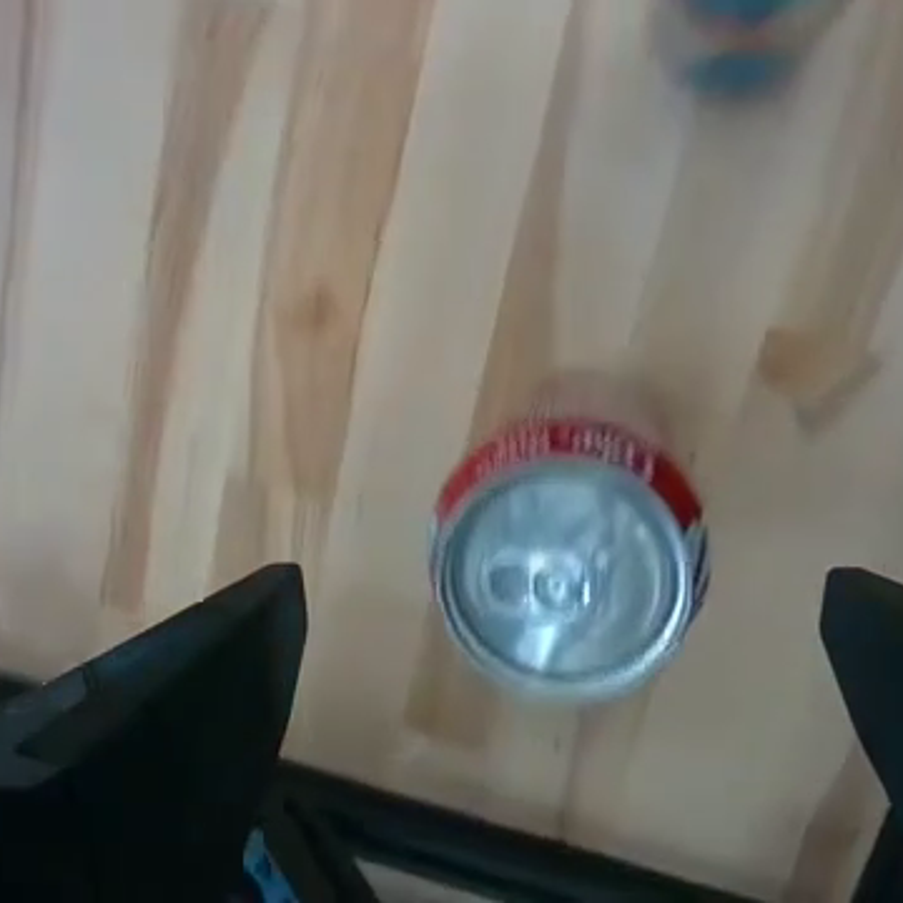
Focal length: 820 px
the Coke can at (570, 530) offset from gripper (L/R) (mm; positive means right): 6
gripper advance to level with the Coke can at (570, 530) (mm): 59
